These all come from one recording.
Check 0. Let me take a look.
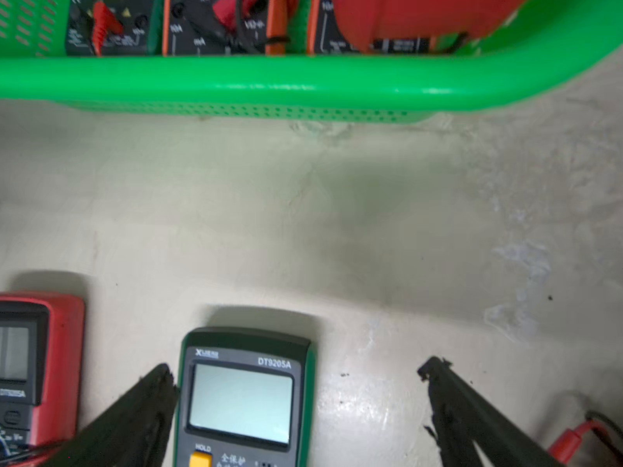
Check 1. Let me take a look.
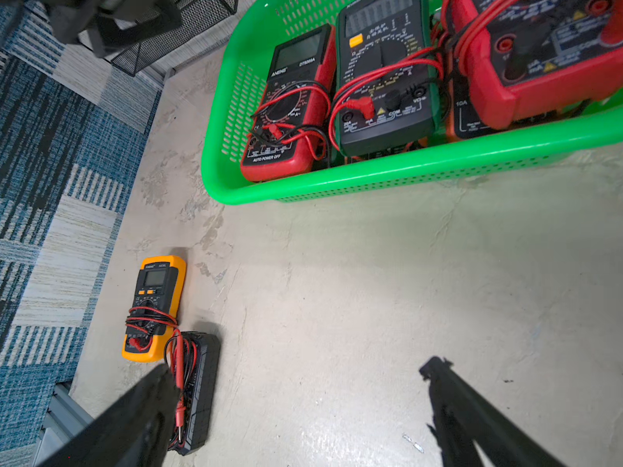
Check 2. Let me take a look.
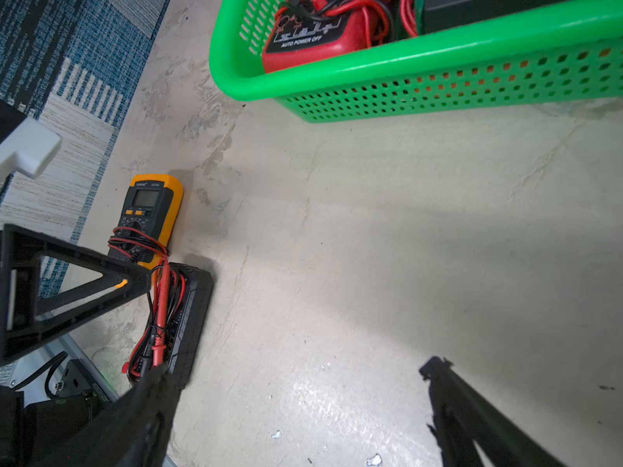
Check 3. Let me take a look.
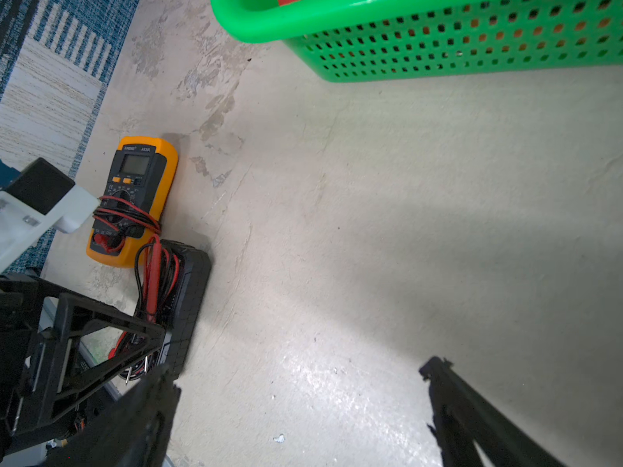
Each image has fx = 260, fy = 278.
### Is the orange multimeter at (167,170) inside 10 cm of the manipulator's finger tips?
No.

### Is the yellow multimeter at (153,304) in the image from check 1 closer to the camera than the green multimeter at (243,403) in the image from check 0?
No.

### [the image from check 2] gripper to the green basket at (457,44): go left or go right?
Right.

